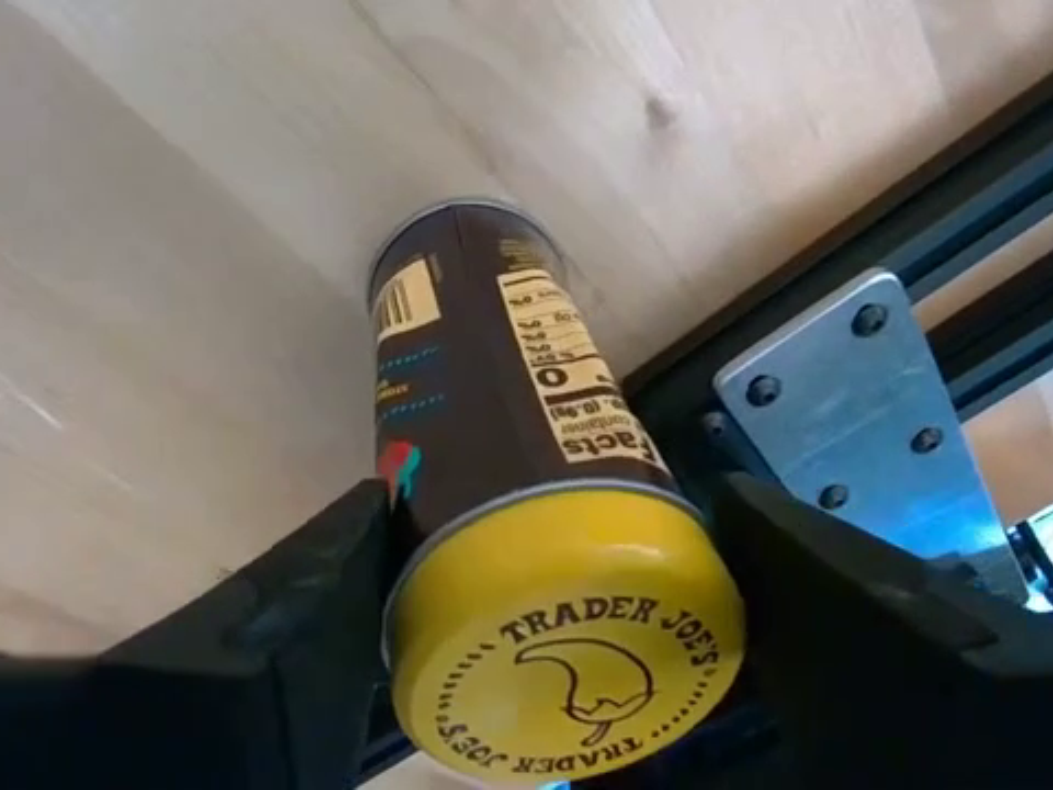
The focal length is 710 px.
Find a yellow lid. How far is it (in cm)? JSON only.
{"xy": [567, 628], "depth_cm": 8.3}
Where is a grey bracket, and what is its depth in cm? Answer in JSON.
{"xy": [830, 391], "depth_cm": 18.8}
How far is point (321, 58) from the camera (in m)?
0.14
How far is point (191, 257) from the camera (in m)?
0.16
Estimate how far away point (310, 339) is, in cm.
18.1
